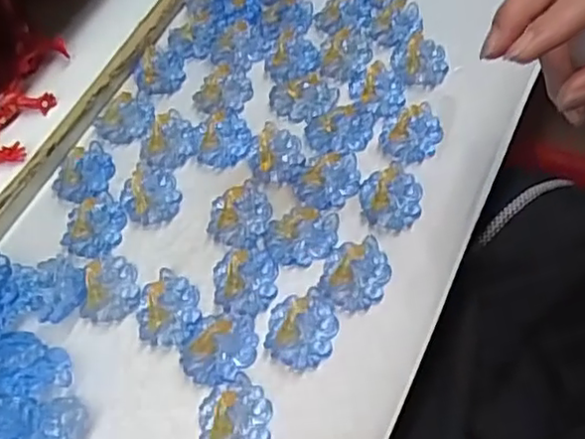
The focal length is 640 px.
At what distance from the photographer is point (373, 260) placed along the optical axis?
0.315 metres

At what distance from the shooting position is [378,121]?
1.173ft

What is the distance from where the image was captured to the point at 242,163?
0.350 m

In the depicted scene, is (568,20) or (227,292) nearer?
(568,20)

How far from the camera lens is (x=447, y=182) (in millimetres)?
337

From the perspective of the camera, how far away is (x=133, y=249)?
12.79 inches

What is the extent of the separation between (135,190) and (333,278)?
11.4 centimetres

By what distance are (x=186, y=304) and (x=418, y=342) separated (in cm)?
10.9

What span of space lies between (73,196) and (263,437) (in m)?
0.161

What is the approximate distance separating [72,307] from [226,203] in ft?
0.298

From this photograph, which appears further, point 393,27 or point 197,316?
point 393,27

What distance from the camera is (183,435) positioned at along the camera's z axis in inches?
10.84

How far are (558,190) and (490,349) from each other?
0.451 feet

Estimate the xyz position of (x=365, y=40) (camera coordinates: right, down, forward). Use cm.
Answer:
(4.3, -10.7, 38.9)

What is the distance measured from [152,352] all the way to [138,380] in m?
0.014

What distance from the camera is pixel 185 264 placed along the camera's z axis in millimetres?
320

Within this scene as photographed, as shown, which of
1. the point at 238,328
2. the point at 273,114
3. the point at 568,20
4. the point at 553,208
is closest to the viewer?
the point at 568,20

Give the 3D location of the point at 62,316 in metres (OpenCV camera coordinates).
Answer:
(-0.109, 0.046, 0.298)

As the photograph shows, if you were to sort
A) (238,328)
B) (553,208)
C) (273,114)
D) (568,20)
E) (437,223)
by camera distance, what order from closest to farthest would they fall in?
1. (568,20)
2. (238,328)
3. (437,223)
4. (273,114)
5. (553,208)

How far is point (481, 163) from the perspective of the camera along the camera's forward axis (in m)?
0.345

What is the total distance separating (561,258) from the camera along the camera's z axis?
0.421 m

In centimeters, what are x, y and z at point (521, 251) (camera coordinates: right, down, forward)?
(14.8, 2.1, 43.0)

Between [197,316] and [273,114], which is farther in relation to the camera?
[273,114]
